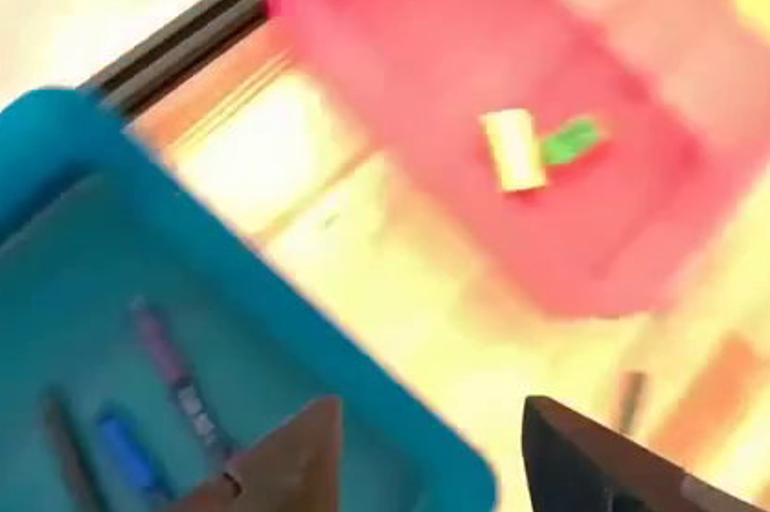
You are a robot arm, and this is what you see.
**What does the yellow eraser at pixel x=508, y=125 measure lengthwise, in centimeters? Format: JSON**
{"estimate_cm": 5}

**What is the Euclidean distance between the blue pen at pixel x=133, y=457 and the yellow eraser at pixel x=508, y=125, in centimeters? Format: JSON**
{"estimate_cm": 27}

